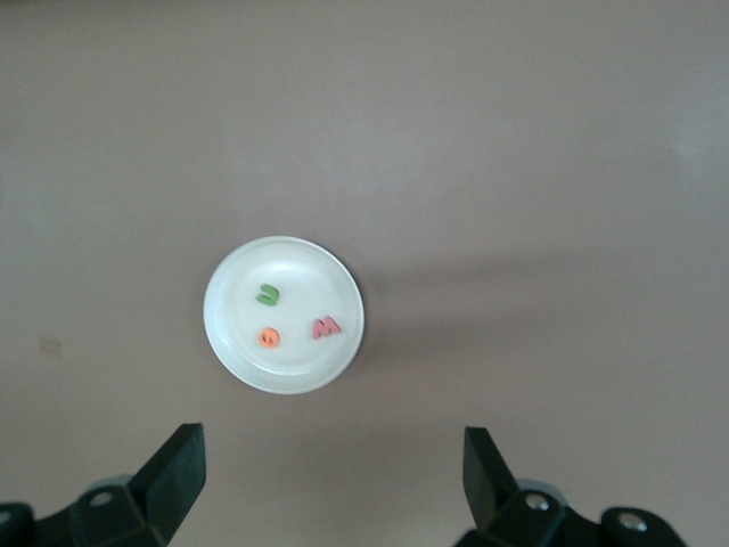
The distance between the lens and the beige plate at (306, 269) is 55.7 cm.
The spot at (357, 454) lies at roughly 59.3 cm from the camera.
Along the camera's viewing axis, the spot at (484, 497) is 12.1 cm out.
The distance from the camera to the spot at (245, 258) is 54.9 cm.
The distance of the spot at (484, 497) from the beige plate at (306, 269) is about 45.5 cm.
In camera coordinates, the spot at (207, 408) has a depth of 59.3 cm.
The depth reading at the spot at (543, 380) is 57.0 cm.
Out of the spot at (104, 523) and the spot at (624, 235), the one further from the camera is the spot at (624, 235).
